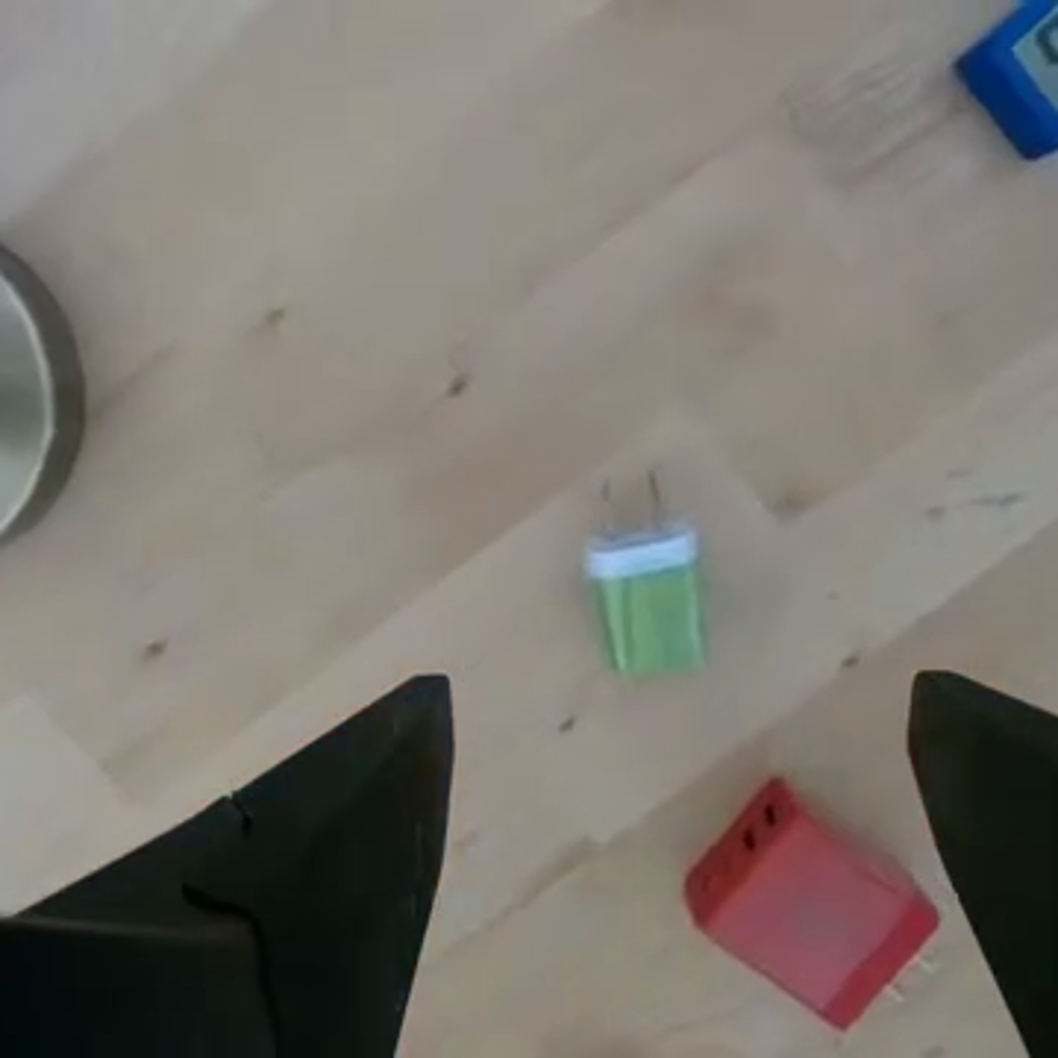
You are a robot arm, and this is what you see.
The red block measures 0.060 metres across.
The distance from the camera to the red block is 0.255 metres.
